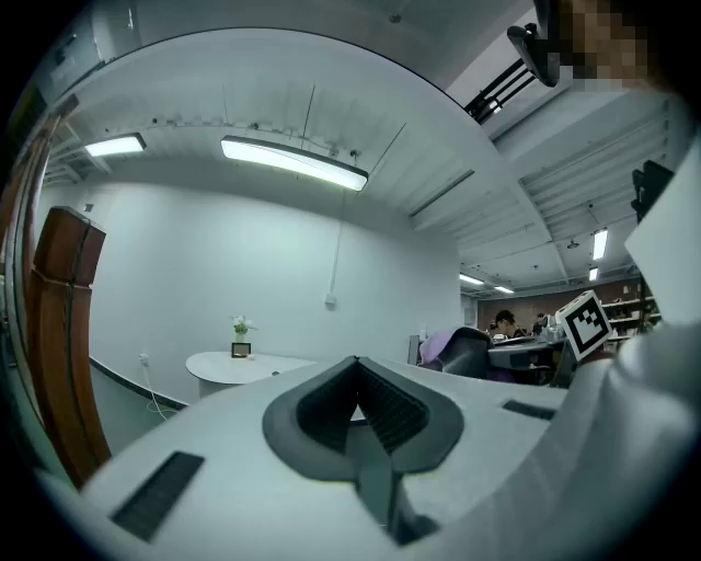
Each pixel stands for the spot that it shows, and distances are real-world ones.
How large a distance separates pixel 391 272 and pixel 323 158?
1.292 metres

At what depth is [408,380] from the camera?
7.3cm

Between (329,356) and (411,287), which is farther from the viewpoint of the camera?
(411,287)

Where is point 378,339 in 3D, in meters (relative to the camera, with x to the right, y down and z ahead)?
(0.265, 0.627, 1.639)

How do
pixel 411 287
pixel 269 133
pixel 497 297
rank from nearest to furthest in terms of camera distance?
pixel 269 133, pixel 411 287, pixel 497 297

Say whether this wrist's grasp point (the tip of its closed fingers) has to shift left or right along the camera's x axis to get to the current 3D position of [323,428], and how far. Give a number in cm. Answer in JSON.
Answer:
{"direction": "left", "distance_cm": 2.3}

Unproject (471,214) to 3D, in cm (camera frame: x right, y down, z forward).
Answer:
(154.5, -84.1, 180.1)

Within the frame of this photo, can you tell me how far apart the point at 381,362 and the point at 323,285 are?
57.46 inches

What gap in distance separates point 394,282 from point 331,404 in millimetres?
1800

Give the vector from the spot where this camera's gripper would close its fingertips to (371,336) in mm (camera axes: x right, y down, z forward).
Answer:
(186, 540, 1506)

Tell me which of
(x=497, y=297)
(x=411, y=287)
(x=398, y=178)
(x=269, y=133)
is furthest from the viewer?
(x=497, y=297)

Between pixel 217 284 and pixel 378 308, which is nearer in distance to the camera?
pixel 217 284

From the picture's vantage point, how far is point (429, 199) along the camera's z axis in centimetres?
172.9

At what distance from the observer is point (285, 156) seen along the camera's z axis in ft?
3.165

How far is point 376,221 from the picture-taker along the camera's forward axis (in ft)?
6.063

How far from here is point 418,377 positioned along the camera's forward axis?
0.076 meters

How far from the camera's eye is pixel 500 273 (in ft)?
11.321

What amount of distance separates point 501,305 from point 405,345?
15.671 ft

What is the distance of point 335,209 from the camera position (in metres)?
1.690

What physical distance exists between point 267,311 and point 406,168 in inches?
72.35

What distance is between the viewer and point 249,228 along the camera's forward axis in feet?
4.442

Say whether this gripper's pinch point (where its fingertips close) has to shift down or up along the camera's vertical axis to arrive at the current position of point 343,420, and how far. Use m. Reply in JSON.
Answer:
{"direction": "down", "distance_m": 0.034}

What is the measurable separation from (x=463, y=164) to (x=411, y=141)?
554 mm

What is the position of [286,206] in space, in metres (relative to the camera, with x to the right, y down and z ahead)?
(-0.662, -0.721, 1.507)

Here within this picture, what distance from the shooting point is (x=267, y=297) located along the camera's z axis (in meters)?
1.337

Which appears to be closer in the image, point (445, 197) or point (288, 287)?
point (288, 287)

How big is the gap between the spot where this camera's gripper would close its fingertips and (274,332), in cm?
144.2
